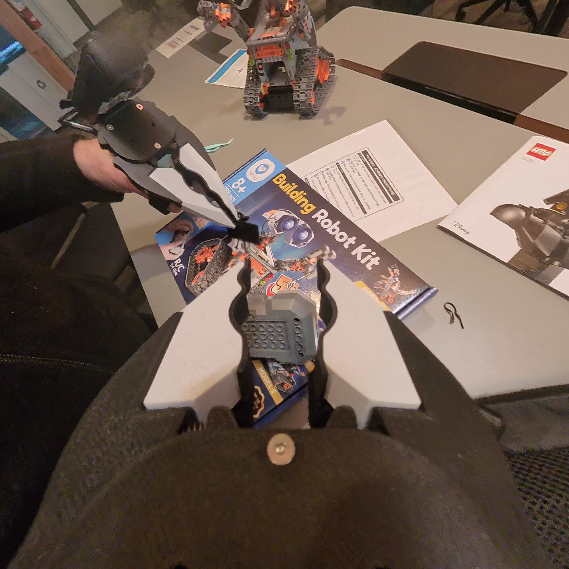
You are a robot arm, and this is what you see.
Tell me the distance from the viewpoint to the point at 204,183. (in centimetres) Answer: 28 cm.
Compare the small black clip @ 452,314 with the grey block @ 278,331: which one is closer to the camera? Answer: The grey block.
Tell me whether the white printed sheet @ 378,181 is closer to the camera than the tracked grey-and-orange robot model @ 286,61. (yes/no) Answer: Yes.
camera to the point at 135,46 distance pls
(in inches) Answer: 7 in.
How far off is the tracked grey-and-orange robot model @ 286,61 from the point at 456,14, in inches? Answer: 105 in.
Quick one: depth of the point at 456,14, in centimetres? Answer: 190 cm.
